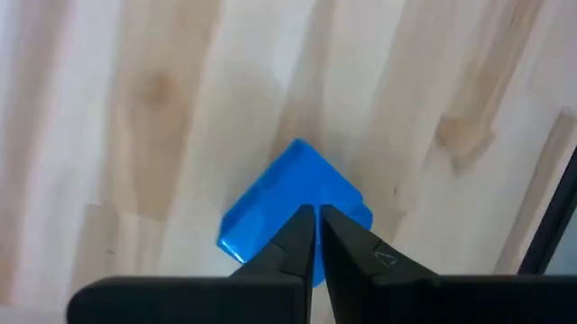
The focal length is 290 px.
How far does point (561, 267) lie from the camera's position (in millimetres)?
203

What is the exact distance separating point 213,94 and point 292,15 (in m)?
0.06

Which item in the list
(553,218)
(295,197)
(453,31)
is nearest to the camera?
(295,197)

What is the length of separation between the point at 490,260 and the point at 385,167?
104 mm

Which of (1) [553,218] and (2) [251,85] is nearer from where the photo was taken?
(2) [251,85]

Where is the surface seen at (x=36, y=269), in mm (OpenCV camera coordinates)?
(-139, 57, 157)

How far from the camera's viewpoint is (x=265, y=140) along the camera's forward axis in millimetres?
159

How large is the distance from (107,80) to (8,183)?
0.07m

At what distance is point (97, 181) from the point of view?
152 mm

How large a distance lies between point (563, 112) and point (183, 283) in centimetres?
23.5

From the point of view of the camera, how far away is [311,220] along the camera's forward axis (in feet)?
0.29

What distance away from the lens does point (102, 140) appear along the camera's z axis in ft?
0.48

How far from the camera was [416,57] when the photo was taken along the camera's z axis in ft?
0.52

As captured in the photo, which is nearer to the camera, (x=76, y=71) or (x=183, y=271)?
(x=76, y=71)

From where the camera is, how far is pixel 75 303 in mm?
36

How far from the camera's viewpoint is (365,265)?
62 mm

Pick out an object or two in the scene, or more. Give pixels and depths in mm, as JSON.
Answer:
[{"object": "blue block", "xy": [284, 202], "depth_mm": 138}]

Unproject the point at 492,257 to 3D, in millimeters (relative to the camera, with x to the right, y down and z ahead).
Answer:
(136, 63, 194)
